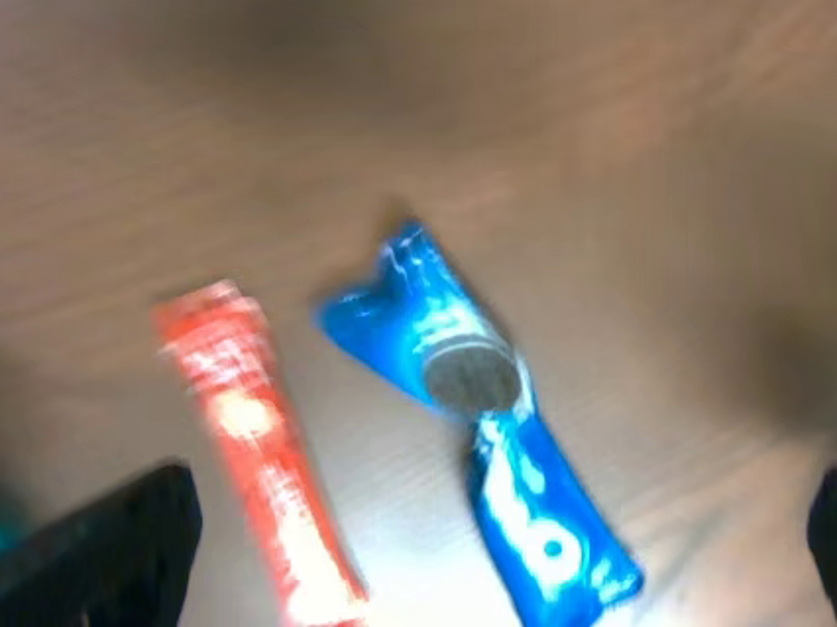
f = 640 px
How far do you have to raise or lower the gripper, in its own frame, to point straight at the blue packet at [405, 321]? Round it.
down by 6 centimeters
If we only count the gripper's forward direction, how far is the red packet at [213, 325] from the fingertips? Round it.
16 centimeters
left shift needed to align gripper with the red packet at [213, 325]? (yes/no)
yes
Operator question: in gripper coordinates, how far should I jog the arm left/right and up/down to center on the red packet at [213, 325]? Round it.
left by 12 centimeters, down by 7 centimeters
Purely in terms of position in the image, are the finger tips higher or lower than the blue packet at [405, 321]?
lower
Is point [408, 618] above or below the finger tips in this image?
below
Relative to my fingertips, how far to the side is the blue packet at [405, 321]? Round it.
left by 4 centimeters
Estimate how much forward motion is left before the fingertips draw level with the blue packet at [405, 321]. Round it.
16 centimeters
